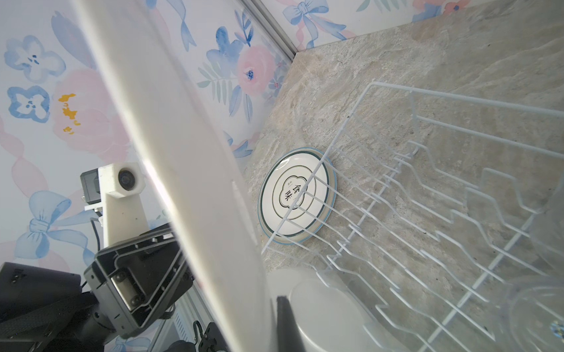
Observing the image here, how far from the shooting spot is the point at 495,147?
12.25 inches

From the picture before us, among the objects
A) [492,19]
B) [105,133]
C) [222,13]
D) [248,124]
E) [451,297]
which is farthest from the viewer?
[248,124]

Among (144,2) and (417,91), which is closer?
(417,91)

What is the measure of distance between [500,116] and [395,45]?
9.67 inches

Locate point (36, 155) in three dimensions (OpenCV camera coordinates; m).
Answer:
(-0.471, -0.037, 0.400)

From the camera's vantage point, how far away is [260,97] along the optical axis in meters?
0.724

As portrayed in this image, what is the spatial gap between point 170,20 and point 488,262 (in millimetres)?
711

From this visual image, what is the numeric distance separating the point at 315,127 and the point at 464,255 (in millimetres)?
354

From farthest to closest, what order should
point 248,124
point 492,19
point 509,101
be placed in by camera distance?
point 248,124, point 492,19, point 509,101

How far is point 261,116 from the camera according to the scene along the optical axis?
740 mm

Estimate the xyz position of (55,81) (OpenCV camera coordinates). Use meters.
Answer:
(-0.430, -0.169, 0.404)

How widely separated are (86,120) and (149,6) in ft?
0.891

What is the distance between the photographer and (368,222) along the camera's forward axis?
1.240 ft

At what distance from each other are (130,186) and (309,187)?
0.326 m

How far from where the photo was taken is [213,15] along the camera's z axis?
22.97 inches

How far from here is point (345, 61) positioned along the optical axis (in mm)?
559

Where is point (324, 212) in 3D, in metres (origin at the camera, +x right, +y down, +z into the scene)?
(0.078, 0.067, 0.429)

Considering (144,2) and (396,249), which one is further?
(144,2)

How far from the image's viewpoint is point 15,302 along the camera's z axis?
0.166 m

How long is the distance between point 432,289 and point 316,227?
0.189 metres

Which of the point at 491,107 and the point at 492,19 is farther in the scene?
the point at 492,19

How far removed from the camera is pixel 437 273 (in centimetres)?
29.6

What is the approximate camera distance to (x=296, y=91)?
645 mm
